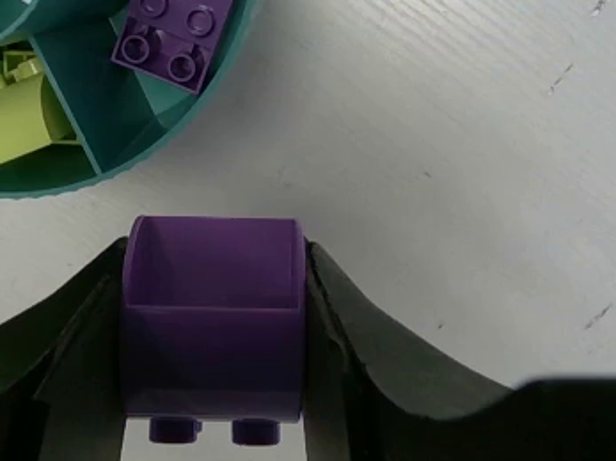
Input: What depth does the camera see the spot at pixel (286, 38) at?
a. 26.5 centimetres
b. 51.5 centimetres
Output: a. 26.5 centimetres
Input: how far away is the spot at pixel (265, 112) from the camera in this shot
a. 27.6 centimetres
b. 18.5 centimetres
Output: a. 27.6 centimetres
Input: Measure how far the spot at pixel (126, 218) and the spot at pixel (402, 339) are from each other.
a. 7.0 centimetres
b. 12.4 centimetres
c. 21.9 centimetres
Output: c. 21.9 centimetres
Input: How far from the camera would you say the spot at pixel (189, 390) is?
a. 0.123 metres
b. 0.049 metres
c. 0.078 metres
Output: a. 0.123 metres
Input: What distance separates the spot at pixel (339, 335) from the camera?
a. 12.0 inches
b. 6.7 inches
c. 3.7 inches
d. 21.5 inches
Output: c. 3.7 inches
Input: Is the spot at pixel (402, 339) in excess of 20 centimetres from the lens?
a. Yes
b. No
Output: b. No
